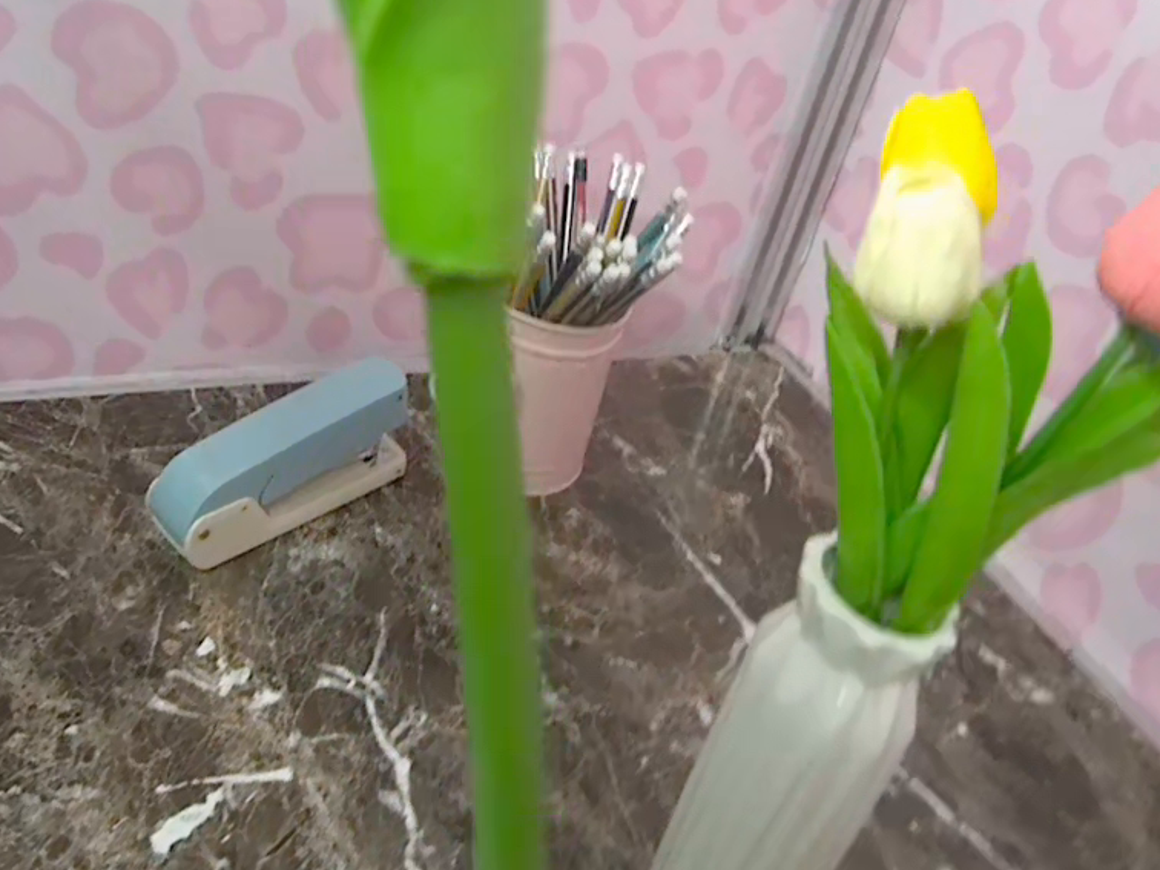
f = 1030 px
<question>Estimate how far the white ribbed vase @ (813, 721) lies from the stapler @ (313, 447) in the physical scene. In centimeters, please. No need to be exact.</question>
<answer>30cm</answer>
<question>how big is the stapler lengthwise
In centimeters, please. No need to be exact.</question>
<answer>15cm</answer>
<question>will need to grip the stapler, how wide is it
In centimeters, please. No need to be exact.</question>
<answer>7cm</answer>
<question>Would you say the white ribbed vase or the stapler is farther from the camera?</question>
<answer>the stapler</answer>
